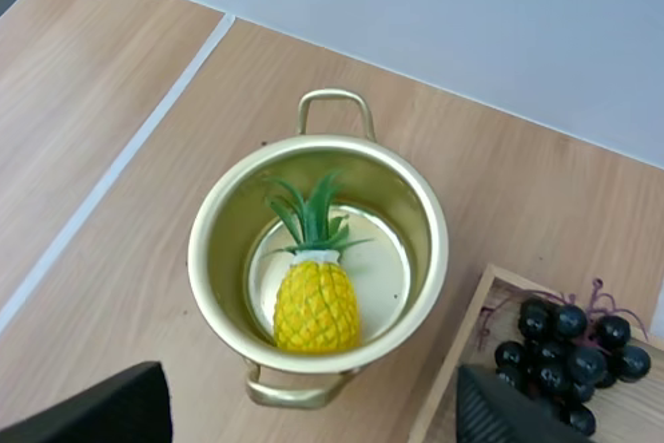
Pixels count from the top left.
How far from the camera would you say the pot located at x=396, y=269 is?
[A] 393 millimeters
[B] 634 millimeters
A
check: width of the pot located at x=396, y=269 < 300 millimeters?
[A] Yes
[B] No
A
